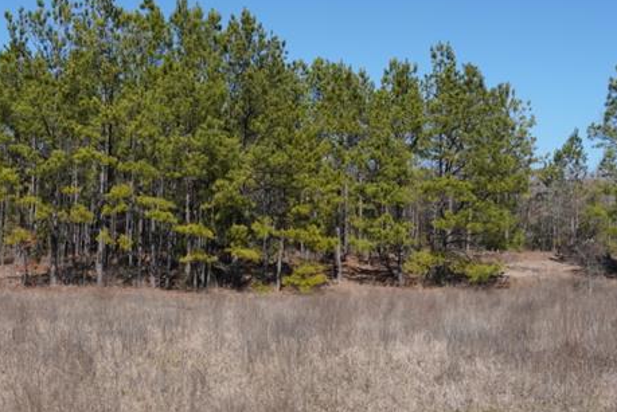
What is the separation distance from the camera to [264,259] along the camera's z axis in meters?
33.0

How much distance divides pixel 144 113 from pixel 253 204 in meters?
6.47

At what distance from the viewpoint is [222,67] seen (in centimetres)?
2914

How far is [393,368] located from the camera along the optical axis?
10.1 metres

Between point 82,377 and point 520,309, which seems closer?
point 82,377

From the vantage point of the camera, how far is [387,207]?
33.7m

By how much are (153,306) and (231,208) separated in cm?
1266

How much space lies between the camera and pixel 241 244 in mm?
31391

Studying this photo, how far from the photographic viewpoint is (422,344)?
463 inches

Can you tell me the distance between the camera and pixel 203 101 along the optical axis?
2753 centimetres

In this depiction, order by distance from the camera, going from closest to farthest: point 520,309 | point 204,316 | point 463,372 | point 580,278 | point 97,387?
point 97,387
point 463,372
point 204,316
point 520,309
point 580,278

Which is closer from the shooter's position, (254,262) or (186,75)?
(186,75)

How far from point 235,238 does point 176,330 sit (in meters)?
18.7

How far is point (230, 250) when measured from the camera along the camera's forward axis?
3003 centimetres

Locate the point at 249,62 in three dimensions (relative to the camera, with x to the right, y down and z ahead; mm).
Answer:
(-2473, -5843, 30046)

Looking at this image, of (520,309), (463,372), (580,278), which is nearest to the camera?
(463,372)

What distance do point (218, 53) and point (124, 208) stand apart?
7.34 metres

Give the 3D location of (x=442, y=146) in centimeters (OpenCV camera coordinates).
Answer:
(575, -256, 3302)

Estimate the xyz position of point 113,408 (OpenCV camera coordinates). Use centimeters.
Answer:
(-181, 188, 662)

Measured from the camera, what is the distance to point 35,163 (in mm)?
29266

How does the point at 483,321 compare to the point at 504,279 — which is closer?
the point at 483,321

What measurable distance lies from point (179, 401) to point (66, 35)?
25089mm

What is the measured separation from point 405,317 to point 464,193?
17372 millimetres
